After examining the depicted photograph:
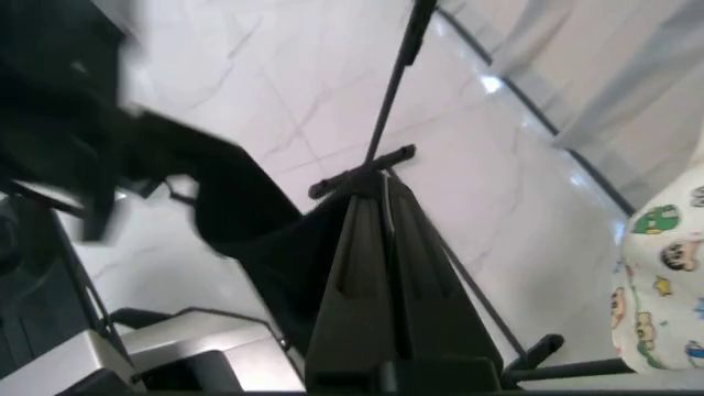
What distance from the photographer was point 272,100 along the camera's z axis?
126.8 centimetres

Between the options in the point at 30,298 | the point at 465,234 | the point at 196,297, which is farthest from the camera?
the point at 465,234

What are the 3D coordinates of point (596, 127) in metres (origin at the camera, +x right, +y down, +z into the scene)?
(0.871, -0.248, 1.230)

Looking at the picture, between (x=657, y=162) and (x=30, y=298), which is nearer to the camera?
(x=30, y=298)

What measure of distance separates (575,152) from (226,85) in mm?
1316

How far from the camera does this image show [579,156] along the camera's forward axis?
1.319 meters

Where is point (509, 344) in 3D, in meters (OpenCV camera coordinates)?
(0.444, 0.403, 0.967)

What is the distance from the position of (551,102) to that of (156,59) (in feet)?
4.880

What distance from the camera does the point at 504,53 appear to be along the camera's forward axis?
140.7cm

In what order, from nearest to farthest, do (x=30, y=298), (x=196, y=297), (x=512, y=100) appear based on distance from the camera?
(x=30, y=298) → (x=196, y=297) → (x=512, y=100)

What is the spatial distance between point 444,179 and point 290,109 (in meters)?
0.590

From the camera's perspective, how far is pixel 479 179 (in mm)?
1231

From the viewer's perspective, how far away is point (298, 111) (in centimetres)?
126.0

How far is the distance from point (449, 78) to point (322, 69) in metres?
0.521

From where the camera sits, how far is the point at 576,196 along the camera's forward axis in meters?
1.259

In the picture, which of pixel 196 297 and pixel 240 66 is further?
pixel 240 66

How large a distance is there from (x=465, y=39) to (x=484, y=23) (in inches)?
3.96

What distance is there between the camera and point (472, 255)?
3.560 ft

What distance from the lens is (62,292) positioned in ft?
1.399

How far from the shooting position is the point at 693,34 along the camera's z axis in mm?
948

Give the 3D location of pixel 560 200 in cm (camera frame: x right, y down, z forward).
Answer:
(74.5, 1.0, 123.8)

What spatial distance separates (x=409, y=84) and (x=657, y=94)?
31.30 inches
